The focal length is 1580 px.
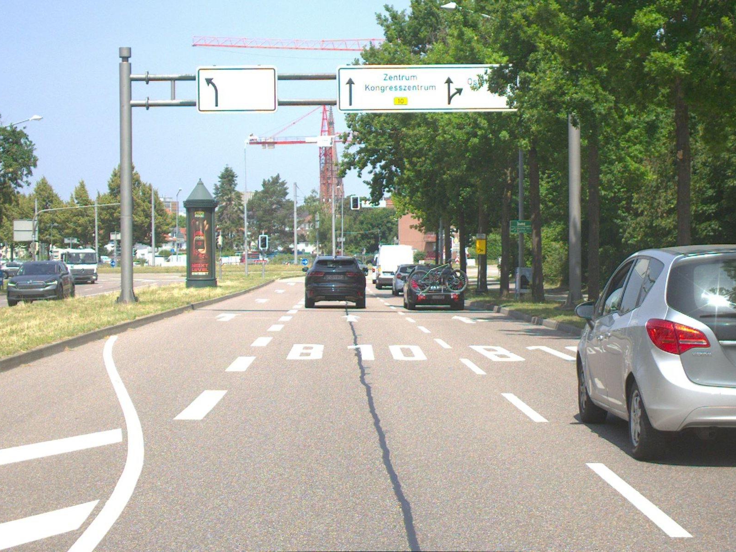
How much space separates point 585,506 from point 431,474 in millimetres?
1769

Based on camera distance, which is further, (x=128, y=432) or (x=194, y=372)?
(x=194, y=372)

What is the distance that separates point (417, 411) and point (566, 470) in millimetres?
4485

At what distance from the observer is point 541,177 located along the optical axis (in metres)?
56.8

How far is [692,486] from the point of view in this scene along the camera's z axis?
34.6 ft

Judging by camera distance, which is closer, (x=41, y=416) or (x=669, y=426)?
(x=669, y=426)

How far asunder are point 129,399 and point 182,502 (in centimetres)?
684

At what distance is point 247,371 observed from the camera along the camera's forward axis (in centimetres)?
2049

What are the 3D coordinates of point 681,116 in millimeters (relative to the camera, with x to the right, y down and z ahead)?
(7025, -3563, 35280)

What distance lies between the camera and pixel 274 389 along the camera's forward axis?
1789cm

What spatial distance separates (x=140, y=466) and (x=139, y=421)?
118 inches

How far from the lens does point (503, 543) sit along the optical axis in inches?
329

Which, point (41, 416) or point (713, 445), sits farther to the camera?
point (41, 416)

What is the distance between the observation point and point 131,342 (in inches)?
1059

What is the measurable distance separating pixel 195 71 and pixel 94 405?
28.1 meters

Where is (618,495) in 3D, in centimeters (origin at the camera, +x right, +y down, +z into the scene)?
(160, 139, 1005)

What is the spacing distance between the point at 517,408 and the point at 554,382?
3626mm

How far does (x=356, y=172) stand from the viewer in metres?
71.4

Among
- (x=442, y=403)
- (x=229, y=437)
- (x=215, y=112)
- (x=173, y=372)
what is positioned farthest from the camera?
(x=215, y=112)

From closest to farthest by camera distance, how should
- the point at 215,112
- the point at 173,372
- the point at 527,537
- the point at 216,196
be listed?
1. the point at 527,537
2. the point at 173,372
3. the point at 215,112
4. the point at 216,196

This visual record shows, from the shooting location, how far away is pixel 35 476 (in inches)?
426

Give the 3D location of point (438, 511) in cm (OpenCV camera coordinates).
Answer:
(42, 140, 942)

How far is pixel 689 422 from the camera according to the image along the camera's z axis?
413 inches
